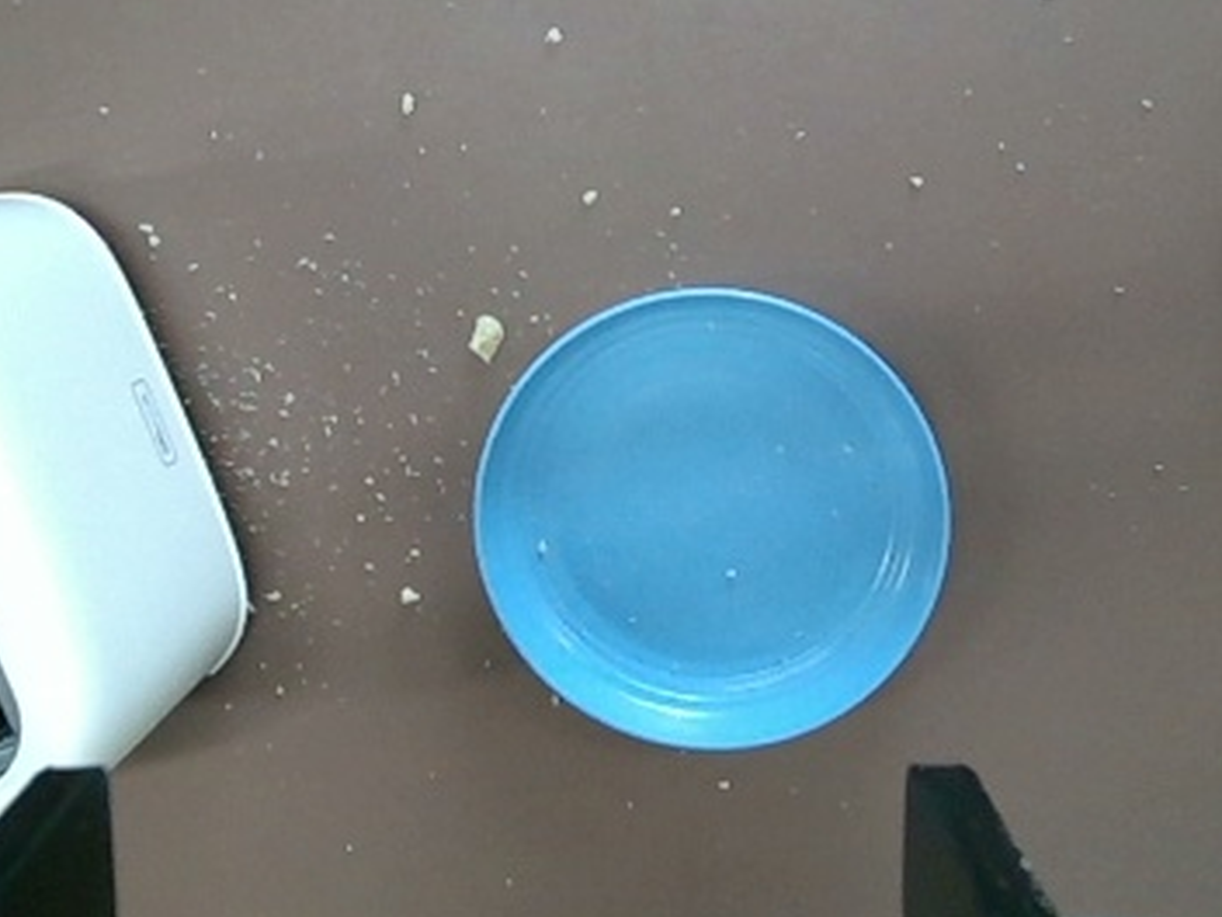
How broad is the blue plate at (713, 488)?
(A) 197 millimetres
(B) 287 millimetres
(A) 197 millimetres
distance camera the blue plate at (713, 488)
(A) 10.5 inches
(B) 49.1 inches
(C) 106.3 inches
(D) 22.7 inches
(D) 22.7 inches
